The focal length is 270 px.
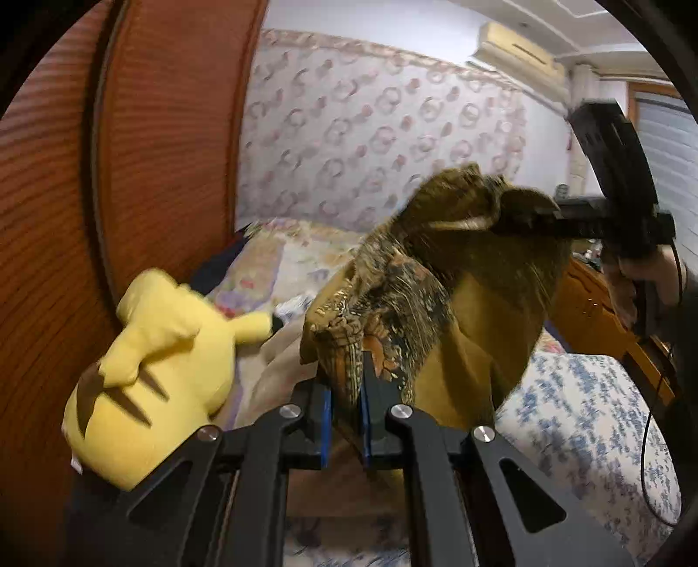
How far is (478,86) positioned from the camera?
1.394m

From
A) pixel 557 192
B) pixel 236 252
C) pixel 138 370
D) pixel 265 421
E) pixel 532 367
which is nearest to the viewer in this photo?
pixel 265 421

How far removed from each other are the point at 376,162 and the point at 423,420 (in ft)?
6.439

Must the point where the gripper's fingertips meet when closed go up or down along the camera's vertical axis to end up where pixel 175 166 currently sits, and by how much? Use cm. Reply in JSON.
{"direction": "up", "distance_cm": 35.8}

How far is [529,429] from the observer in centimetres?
20.9

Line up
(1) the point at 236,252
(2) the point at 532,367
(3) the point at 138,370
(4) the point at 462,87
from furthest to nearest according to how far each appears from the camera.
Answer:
(4) the point at 462,87 → (1) the point at 236,252 → (2) the point at 532,367 → (3) the point at 138,370

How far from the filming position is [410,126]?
163.2cm

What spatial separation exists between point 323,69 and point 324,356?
80.08 inches

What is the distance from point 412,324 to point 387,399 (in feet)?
0.191

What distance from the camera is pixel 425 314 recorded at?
14.0 cm

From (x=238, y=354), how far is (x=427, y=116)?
192.8 centimetres

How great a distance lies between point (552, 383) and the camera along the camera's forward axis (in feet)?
0.897

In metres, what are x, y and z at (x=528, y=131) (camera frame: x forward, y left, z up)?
(1.544, -1.520, 1.311)

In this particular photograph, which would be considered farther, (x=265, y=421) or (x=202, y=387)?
(x=202, y=387)

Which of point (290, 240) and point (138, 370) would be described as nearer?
point (138, 370)

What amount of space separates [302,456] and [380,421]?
0.025 m

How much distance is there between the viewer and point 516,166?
1700mm

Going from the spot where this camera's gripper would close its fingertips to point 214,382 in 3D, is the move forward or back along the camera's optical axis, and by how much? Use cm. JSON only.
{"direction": "forward", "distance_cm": 24.2}

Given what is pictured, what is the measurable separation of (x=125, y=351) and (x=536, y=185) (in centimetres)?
268.7

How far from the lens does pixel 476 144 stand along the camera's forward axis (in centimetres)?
164.6

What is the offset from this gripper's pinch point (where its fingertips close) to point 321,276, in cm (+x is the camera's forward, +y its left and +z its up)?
(82.3, 8.4, 8.3)

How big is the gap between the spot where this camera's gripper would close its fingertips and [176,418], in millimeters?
302

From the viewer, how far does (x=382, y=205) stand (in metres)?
1.936

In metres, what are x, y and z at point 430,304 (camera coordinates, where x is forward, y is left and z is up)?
(0.143, -0.047, -0.008)

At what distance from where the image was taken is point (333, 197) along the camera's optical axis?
1.900 meters

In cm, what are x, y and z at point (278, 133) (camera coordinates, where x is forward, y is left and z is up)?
(163.2, 47.9, 111.3)

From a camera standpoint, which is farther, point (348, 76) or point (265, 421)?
point (348, 76)
